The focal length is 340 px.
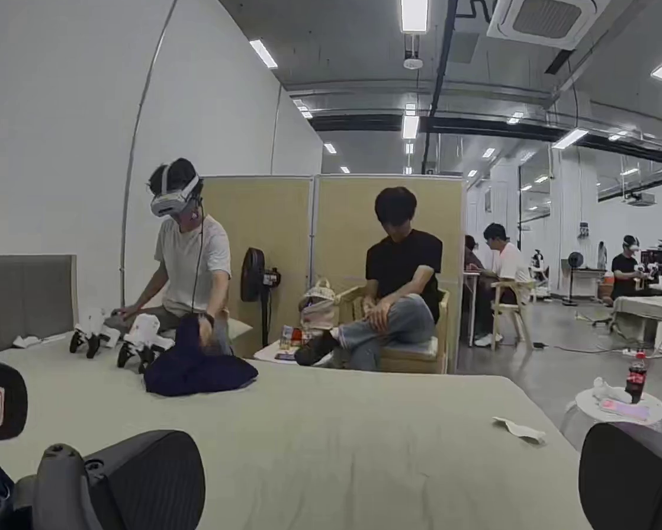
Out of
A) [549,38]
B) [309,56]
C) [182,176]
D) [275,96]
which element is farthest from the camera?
[309,56]

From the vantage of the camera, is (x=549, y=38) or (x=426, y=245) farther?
(x=549, y=38)

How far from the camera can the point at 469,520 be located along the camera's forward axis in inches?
15.29

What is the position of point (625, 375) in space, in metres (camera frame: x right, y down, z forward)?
(2.341, 0.908, 1.897)

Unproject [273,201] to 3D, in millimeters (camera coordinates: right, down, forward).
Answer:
(-402, -431, 2279)

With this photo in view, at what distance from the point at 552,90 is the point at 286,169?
21.533 ft

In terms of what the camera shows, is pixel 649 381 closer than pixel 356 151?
Yes

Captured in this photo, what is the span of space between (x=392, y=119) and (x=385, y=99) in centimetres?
74.9

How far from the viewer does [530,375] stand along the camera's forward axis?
7.168 feet

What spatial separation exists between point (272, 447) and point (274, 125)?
162.65 inches

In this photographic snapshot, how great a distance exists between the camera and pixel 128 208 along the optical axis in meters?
1.881

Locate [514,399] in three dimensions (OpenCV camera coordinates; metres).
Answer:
(0.531, 0.404, 0.842)

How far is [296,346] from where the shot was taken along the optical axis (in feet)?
6.472

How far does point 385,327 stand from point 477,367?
1.625m

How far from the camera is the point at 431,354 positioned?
1.482m

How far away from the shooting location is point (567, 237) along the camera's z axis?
249.70 inches

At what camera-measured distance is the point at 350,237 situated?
219.2cm

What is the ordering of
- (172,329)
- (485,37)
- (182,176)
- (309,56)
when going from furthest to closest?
(309,56), (485,37), (172,329), (182,176)

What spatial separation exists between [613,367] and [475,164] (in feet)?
20.494

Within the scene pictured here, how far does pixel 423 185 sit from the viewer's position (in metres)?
2.022

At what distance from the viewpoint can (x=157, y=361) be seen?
0.945 meters

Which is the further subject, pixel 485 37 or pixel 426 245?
pixel 485 37

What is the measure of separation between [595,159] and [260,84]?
7.709m
